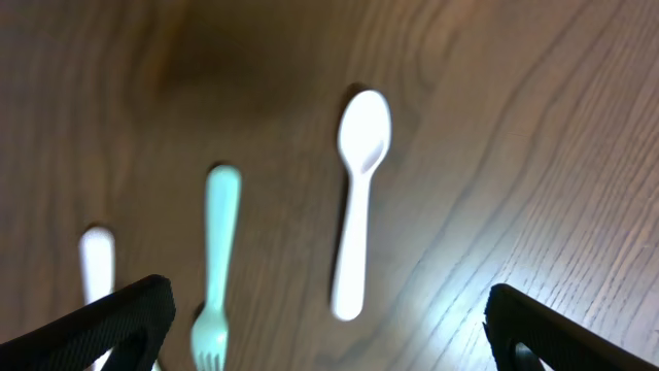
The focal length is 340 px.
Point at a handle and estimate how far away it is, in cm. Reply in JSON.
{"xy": [351, 259], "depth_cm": 23.7}
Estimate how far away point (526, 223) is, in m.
0.232
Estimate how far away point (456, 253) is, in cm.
23.6
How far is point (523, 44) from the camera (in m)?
0.218
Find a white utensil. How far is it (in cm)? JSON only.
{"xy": [365, 130], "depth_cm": 22.6}
